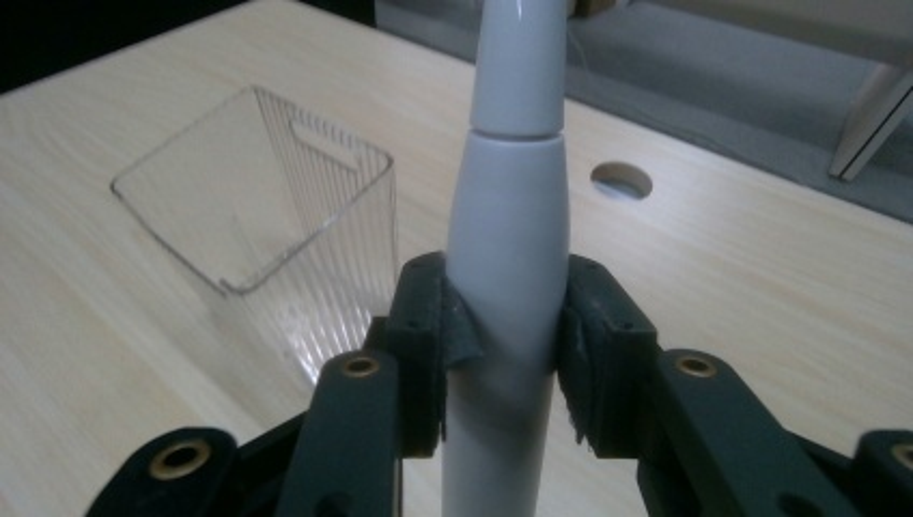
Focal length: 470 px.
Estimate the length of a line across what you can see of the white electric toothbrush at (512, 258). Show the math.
True size ≈ 2.3 cm
Opposite edges: (446, 257), (567, 259)
Size in the image = √((567 − 446)² + (259 − 257)²) = 121 px
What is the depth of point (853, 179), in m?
1.49
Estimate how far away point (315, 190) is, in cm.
28.1
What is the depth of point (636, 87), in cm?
180.4
